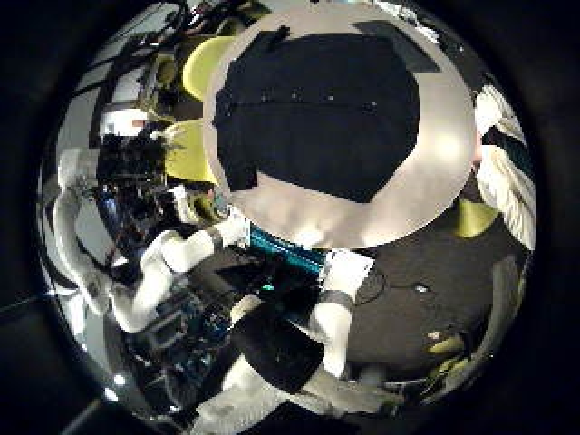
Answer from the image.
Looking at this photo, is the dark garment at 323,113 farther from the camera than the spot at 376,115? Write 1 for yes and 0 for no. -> 1
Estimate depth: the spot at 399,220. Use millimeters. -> ~235mm.
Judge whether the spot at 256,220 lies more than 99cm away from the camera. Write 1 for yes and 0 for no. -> 0
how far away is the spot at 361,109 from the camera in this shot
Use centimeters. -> ~21.0cm.
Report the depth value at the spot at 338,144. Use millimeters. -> ~256mm.
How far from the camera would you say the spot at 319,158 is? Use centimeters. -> ~28.5cm.
